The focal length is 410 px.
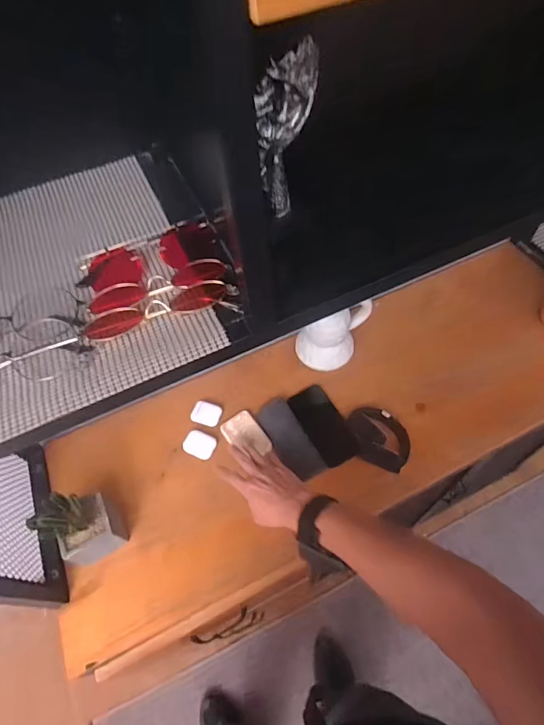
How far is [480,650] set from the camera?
346mm

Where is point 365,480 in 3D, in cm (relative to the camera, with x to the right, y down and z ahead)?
(18.0, 22.8, 79.5)

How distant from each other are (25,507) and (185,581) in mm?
305

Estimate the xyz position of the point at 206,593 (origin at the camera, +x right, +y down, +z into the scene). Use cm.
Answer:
(-10.8, 37.9, 67.8)

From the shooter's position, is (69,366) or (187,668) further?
(187,668)

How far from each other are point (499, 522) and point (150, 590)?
1375 mm

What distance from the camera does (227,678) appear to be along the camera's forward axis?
131.8 centimetres

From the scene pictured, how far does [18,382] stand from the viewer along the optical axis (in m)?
0.327

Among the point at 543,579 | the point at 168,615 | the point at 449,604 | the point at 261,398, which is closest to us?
the point at 449,604

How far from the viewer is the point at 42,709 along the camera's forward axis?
49.31 inches

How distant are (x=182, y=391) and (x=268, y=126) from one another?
0.633 meters

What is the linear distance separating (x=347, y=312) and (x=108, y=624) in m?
0.659

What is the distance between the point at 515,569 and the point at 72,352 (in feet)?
5.750

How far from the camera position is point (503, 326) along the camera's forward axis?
2.981ft

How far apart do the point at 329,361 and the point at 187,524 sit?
0.401 m

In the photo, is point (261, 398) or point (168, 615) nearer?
point (168, 615)

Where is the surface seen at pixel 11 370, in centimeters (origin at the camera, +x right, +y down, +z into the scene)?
(-20.7, 0.6, 32.8)

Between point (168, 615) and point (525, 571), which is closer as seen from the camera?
point (168, 615)

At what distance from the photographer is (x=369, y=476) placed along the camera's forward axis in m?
0.793

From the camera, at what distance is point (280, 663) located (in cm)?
133.5

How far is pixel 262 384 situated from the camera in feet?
2.844

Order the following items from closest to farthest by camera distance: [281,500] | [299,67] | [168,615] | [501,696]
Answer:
[299,67], [501,696], [281,500], [168,615]

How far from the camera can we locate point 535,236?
1.023 meters
